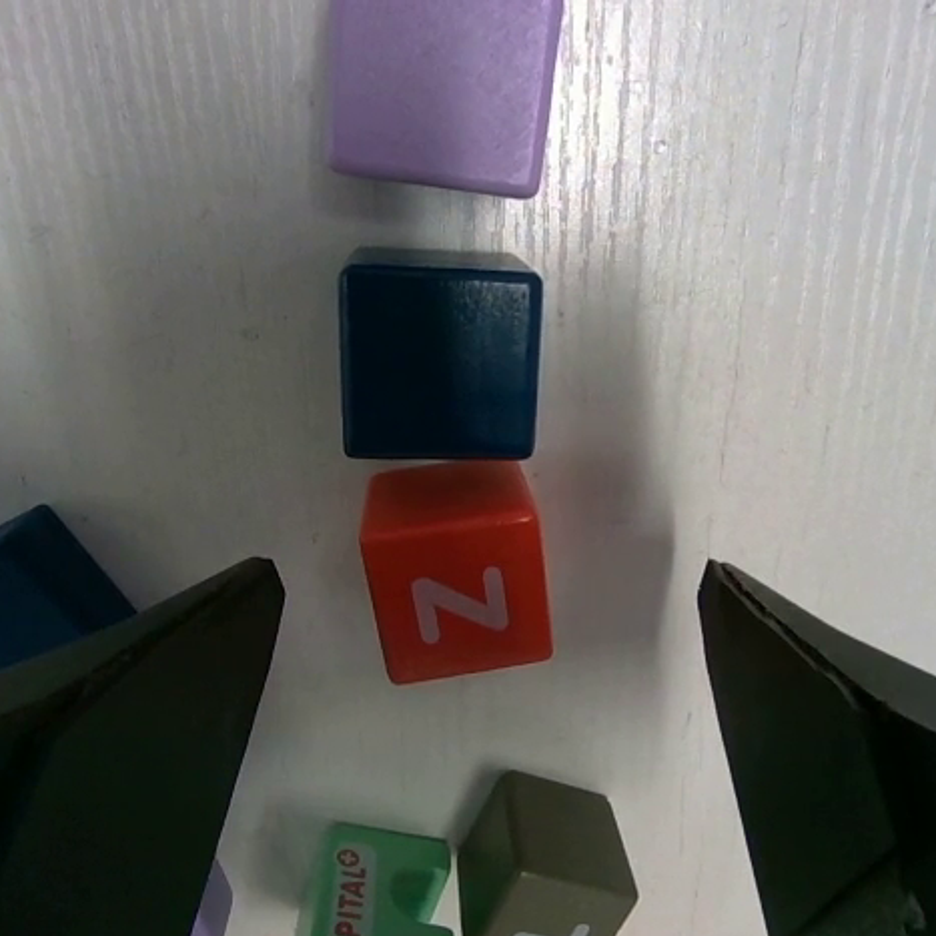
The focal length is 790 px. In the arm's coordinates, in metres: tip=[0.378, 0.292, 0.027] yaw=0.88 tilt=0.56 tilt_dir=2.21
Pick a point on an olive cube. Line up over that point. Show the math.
Olive cube: at (546, 866)
Where the gripper would land: (488, 580)
Gap right in the image ≈ 0.011 m
Gap up in the image ≈ -0.061 m
Image right, in the arm's axes = (cos(yaw), sin(yaw)) = (cos(0.88), sin(0.88)) = (0.637, 0.771)
Image up, in the arm's axes = (-sin(yaw), cos(yaw)) = (-0.771, 0.637)
Move = gap right * image right + gap up * image up = 0.011 * (0.637, 0.771) + (-0.061) * (-0.771, 0.637) = (0.054, -0.030) m
Target = tip + move = (0.378, 0.292) + (0.054, -0.030) = (0.432, 0.262) m
Length of the move = sqrt(0.054^2 + (-0.030)^2) = 0.062 m
Lined up before the move (within 0.02 m)? 0.062 >= 0.02, so no
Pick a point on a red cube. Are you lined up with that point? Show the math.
Red cube: at (455, 572)
Where the gripper would land: (488, 580)
Gap right in the image ≈ -0.007 m
Gap up in the image ≈ 0.010 m
Image right, in the arm's axes = (cos(yaw), sin(yaw)) = (cos(0.88), sin(0.88)) = (0.637, 0.771)
Image up, in the arm's axes = (-sin(yaw), cos(yaw)) = (-0.771, 0.637)
Move = gap right * image right + gap up * image up = -0.007 * (0.637, 0.771) + 0.010 * (-0.771, 0.637) = (-0.012, 0.001) m
Target = tip + move = (0.378, 0.292) + (-0.012, 0.001) = (0.366, 0.293) m
Length of the move = sqrt((-0.012)^2 + 0.001^2) = 0.012 m
Lined up (within 0.02 m)? 0.012 < 0.02, so yes
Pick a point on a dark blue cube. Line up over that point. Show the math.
Dark blue cube: at (439, 353)
Where the gripper would land: (488, 580)
Gap right in the image ≈ -0.009 m
Gap up in the image ≈ 0.046 m
Image right, in the arm's axes = (cos(yaw), sin(yaw)) = (cos(0.88), sin(0.88)) = (0.637, 0.771)
Image up, in the arm's axes = (-sin(yaw), cos(yaw)) = (-0.771, 0.637)
Move = gap right * image right + gap up * image up = -0.009 * (0.637, 0.771) + 0.046 * (-0.771, 0.637) = (-0.041, 0.022) m
Target = tip + move = (0.378, 0.292) + (-0.041, 0.022) = (0.337, 0.314) m
Length of the move = sqrt((-0.041)^2 + 0.022^2) = 0.047 m
Lined up before the move (within 0.02 m)? 0.047 >= 0.02, so no
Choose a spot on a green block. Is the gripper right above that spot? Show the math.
Green block: at (371, 892)
Where the gripper would land: (488, 580)
Gap right in the image ≈ -0.026 m
Gap up in the image ≈ -0.072 m
Image right, in the arm's axes = (cos(yaw), sin(yaw)) = (cos(0.88), sin(0.88)) = (0.637, 0.771)
Image up, in the arm's axes = (-sin(yaw), cos(yaw)) = (-0.771, 0.637)
Move = gap right * image right + gap up * image up = -0.026 * (0.637, 0.771) + (-0.072) * (-0.771, 0.637) = (0.039, -0.066) m
Target = tip + move = (0.378, 0.292) + (0.039, -0.066) = (0.417, 0.226) m
Length of the move = sqrt(0.039^2 + (-0.066)^2) = 0.077 m
Lined up (within 0.02 m)? 0.077 >= 0.02, so no
